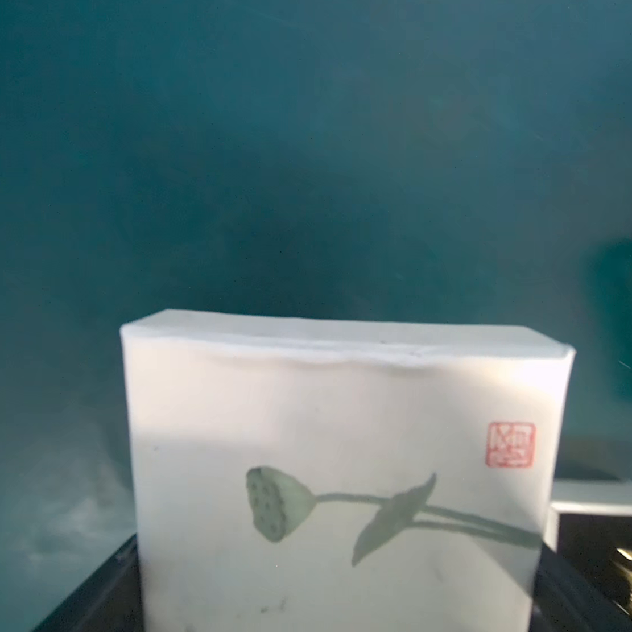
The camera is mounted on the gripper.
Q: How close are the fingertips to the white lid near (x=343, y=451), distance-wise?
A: About 3.8 centimetres straight-line.
